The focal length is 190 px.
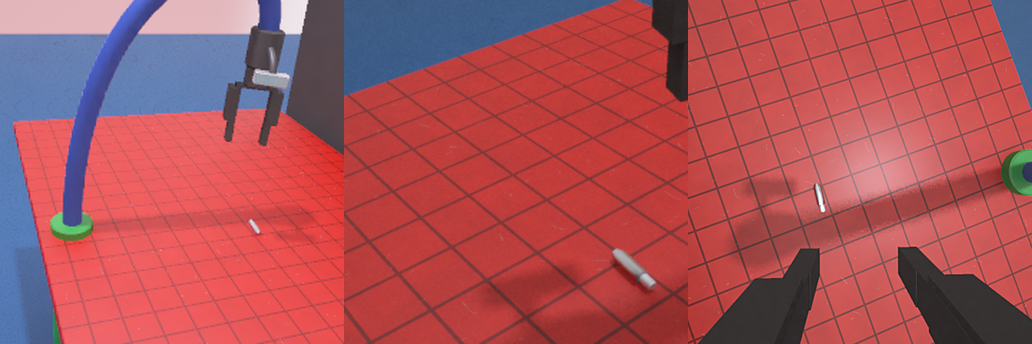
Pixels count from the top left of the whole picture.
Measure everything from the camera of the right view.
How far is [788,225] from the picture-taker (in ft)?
1.065

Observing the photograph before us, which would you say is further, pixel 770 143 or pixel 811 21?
pixel 811 21

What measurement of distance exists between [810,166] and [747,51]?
0.782 feet

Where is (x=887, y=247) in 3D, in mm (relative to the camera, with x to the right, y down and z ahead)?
(50, 139, 346)

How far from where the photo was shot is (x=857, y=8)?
36.2 centimetres

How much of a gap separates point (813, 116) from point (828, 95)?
0.162 ft

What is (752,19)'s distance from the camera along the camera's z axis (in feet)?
1.099

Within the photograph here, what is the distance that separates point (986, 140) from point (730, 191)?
493mm

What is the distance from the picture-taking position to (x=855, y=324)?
1.087 ft

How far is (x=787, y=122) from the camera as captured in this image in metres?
0.334

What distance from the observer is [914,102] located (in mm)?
367

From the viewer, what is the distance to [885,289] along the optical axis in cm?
34.1

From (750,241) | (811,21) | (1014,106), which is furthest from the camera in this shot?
(1014,106)

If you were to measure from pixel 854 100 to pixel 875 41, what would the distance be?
12.4cm

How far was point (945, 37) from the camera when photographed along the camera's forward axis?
38.2 centimetres

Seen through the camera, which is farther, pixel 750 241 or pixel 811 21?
pixel 811 21

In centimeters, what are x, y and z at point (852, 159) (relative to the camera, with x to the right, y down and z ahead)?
(-1.5, -2.4, 34.6)
